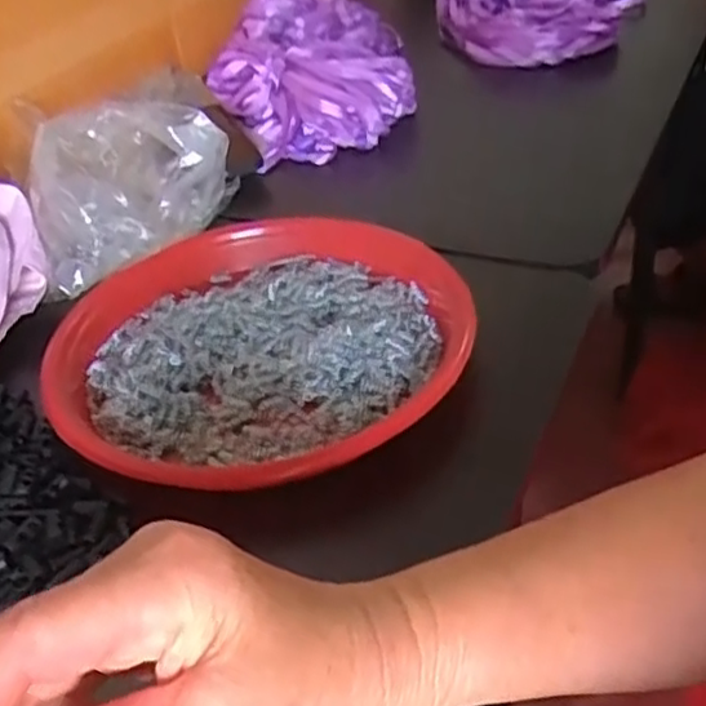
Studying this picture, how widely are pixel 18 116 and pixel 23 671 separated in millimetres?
583

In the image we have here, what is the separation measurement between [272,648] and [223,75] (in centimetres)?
66.9

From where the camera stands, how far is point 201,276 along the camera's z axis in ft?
1.835

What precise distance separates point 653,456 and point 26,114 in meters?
1.080

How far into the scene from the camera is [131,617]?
0.213 m

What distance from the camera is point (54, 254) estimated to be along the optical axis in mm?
514

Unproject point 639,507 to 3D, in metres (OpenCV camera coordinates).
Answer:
(0.112, 0.060, 0.317)

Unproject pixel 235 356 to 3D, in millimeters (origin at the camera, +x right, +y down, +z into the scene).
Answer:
(-68, 2, 471)

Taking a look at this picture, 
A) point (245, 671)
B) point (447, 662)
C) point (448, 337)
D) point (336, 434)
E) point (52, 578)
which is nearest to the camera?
point (245, 671)

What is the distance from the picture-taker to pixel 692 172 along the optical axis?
48.35 inches

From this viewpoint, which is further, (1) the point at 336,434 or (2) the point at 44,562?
(1) the point at 336,434

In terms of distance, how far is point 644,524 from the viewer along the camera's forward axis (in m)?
0.309

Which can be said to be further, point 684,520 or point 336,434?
point 336,434

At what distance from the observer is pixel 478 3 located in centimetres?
92.9

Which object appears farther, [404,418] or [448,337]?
[448,337]

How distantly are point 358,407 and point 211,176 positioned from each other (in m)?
0.247

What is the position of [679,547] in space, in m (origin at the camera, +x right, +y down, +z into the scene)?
(0.120, 0.072, 0.299)

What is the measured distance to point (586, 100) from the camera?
34.70 inches

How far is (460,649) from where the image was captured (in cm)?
25.8

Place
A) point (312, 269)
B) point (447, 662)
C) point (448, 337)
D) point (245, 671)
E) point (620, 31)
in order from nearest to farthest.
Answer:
point (245, 671)
point (447, 662)
point (448, 337)
point (312, 269)
point (620, 31)

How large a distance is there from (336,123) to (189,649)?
1.792 feet

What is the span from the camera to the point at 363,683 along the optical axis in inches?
9.25

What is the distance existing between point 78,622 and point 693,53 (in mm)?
920
